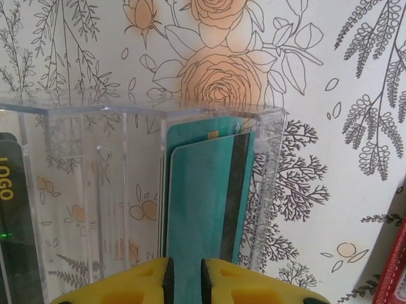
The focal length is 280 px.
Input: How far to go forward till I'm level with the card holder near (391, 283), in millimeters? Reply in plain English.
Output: The approach depth from the fingertips to the card holder near (391, 283) is about 10mm.
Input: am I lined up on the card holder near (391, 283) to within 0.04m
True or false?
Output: False.
